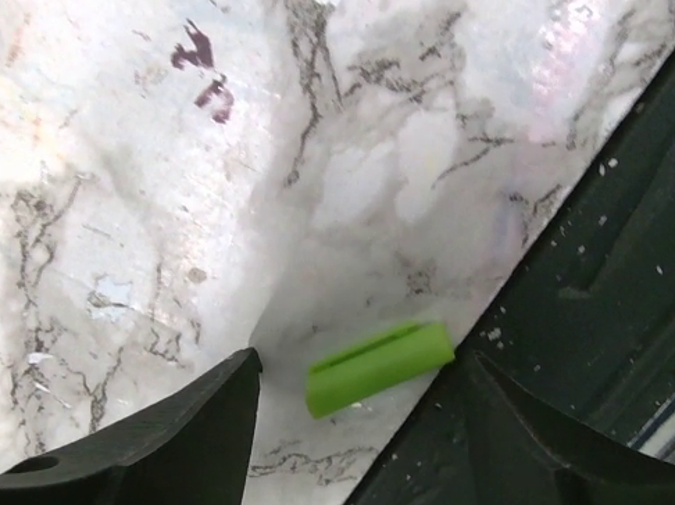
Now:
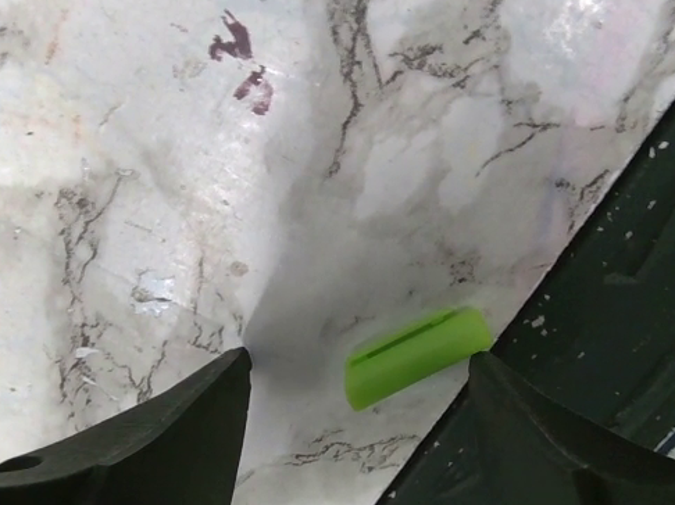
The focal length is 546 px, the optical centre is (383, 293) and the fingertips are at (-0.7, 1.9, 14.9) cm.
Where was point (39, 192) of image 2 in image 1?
out of view
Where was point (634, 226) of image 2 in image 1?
[586, 242]
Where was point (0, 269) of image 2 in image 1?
out of view
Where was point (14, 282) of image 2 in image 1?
out of view
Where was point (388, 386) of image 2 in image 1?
[350, 396]
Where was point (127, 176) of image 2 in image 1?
[86, 180]
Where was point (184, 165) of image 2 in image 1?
[144, 171]
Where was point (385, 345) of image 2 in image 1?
[347, 355]
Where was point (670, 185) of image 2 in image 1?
[619, 202]
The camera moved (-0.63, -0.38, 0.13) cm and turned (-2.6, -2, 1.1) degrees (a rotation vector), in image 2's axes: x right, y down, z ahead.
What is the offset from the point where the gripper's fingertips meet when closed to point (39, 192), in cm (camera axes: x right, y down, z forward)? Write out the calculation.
In image 1: out of view, so can't triangulate
Depth by eye ~ 13.6 cm
Right of the camera ~ -8.7 cm
Down from the camera ~ -2.6 cm
From the fingertips = (right, down, depth) - fingertips = (-8.7, -2.6, 13.6) - (-0.7, 1.9, 14.9) = (-8.0, -4.5, -1.3) cm
Would the fingertips close on that exact spot? no
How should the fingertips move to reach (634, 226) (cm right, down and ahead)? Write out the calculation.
In image 1: (586, 242)
Lens distortion: small
With the camera's turn undone = (586, 242) rotated by (2.6, 2, -1.1) degrees = (608, 212)
Parallax in x = 608 - 634 = -26 px
Pixels from centre = 608 - 383 = 225 px
Depth = (focal length * move right - pixels from centre * move ahead) / parallax = (546 * (-0.63) - 225 * 0.13) / (-26) = (-343.98 - 29.25) / (-26) = -373.23 / (-26) = 14.4 cm
Right of the camera = (x - centre x) * depth / focal length = (634 - 383) * 14.4 / 546 = 6.6 cm
Down from the camera = (y - centre y) * depth / focal length = (226 - 293) * 14.4 / 546 = -1.8 cm
From the fingertips = (right, down, depth) - fingertips = (6.6, -1.8, 14.4) - (-0.7, 1.9, 14.9) = (7.3, -3.7, -0.5) cm
Would the fingertips close on that exact spot? no
